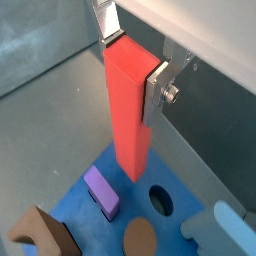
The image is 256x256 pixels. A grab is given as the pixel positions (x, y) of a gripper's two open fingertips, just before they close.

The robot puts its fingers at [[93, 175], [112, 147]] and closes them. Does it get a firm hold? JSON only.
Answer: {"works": false, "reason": "finger_hits_object"}

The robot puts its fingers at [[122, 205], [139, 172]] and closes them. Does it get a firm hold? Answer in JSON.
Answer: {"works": false, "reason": "finger_hits_object"}

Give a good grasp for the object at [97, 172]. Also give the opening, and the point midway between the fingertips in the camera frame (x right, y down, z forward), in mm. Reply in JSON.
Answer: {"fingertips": [[91, 209], [112, 182]], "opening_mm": 44, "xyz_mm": [-35, 78, 240]}

